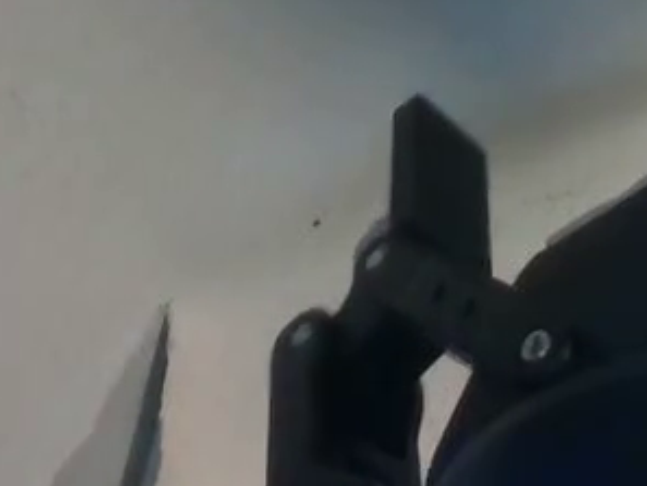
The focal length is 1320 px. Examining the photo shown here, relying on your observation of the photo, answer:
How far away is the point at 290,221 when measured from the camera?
0.541m

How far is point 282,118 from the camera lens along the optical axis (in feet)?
1.727

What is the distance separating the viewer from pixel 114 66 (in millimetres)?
511

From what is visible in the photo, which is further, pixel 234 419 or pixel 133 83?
pixel 234 419

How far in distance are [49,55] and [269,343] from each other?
147 mm

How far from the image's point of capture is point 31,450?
56.0 centimetres

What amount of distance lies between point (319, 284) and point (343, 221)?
2.9 cm

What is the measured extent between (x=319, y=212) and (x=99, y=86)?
10.0 centimetres

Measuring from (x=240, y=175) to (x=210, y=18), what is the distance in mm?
64

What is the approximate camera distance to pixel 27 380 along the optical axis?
550mm

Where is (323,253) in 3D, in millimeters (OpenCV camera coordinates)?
(0, 4, 547)

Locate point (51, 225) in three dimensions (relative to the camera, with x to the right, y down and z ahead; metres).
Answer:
(-0.105, -0.007, 0.530)

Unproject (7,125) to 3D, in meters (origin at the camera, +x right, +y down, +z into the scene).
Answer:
(-0.119, -0.045, 0.514)

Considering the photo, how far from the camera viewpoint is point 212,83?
1.701ft

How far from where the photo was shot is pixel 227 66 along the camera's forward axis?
51.7 centimetres

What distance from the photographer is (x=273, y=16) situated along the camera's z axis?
512 mm

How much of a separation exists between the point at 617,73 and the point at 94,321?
0.236 metres

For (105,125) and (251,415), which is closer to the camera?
(105,125)

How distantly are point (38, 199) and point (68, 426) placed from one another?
9.7cm

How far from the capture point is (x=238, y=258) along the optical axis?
544 mm

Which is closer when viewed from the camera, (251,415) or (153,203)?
(153,203)
